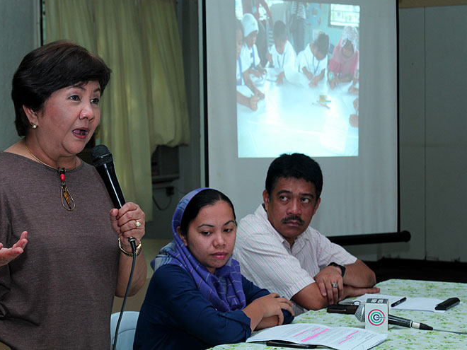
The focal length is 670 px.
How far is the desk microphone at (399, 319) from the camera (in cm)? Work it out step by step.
Edges: (358, 306), (432, 330)
Real size parallel to the image plane ≈ 20.6 cm
Size in the image = sqrt((432 - 358)^2 + (330 - 306)^2) = 78 px
Distance from the camera = focal length * real size / size in the image = 670 * 20.6 / 78 = 176.9 cm
